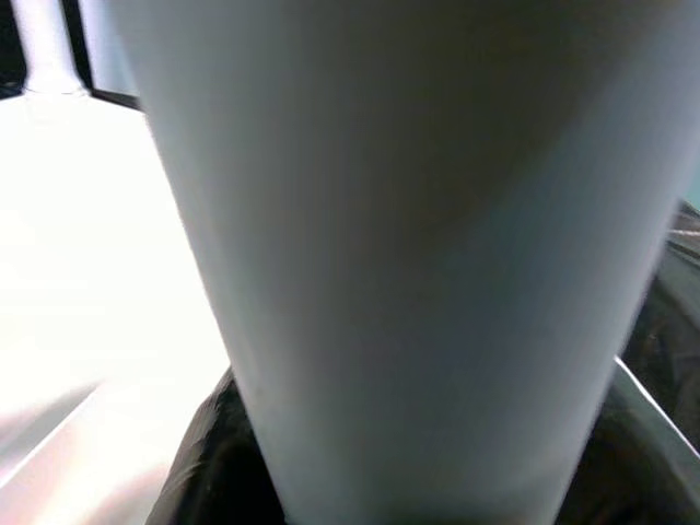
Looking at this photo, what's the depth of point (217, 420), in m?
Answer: roughly 0.064 m
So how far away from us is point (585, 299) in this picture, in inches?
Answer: roughly 2.1 in
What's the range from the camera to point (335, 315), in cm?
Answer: roughly 5.0 cm
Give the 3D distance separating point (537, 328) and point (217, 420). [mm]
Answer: roughly 46 mm
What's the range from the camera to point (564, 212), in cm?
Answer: roughly 4.7 cm
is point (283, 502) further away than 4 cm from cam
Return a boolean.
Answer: true
